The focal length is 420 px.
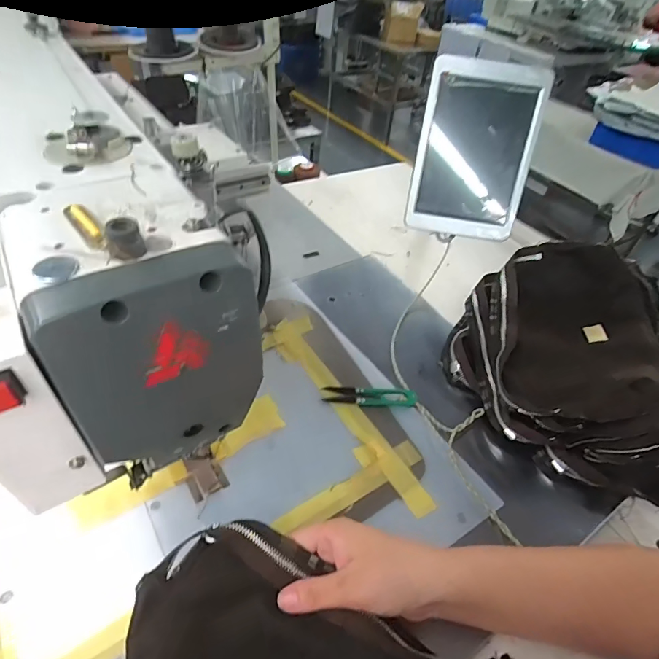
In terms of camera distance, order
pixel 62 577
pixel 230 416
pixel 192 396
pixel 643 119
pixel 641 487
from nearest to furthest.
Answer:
pixel 192 396 < pixel 230 416 < pixel 62 577 < pixel 641 487 < pixel 643 119

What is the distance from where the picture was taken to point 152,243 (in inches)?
9.07

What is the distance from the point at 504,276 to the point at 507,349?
0.412 ft

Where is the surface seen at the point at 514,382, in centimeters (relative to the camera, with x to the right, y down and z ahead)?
(19.2, 5.5, 43.9)

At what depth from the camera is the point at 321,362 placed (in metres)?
0.510

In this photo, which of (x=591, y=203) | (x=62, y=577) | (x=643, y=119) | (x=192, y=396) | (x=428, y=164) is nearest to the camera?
(x=192, y=396)

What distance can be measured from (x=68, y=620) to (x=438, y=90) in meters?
0.652

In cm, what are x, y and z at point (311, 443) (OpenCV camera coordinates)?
(-1.8, 11.8, 43.7)

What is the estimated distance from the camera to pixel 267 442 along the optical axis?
434 millimetres

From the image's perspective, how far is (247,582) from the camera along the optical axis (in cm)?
30.0

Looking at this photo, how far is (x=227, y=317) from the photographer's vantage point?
241mm

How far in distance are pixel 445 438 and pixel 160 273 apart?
34.7 centimetres

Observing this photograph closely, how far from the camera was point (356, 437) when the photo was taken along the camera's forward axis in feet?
1.456

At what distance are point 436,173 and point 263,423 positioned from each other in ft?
1.317

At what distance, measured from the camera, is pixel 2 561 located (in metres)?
0.337

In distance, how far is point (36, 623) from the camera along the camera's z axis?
1.026ft

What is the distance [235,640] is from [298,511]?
11.8 cm

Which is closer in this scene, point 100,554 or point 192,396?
point 192,396

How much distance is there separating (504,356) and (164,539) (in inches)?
15.10

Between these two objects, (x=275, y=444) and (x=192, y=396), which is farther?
(x=275, y=444)

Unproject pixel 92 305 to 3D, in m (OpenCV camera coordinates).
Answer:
(-0.110, -0.011, 0.197)

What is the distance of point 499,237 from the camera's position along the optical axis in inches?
23.24

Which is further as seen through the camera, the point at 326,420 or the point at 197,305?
the point at 326,420
